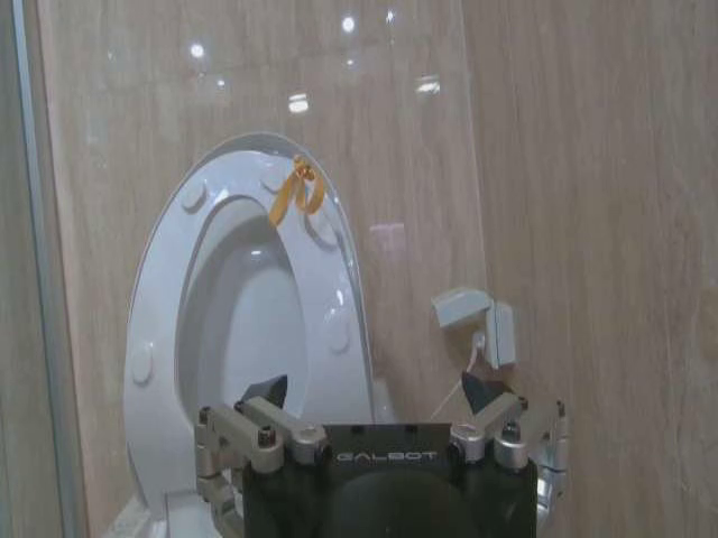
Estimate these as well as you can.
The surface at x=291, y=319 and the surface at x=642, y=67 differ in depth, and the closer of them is the surface at x=642, y=67.
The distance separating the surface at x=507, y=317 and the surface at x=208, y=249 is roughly 23 in.
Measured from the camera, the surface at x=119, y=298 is 36 in away.
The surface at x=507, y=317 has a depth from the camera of 29 in.
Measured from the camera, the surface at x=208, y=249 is 23 in away.
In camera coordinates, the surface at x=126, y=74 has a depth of 36 in.
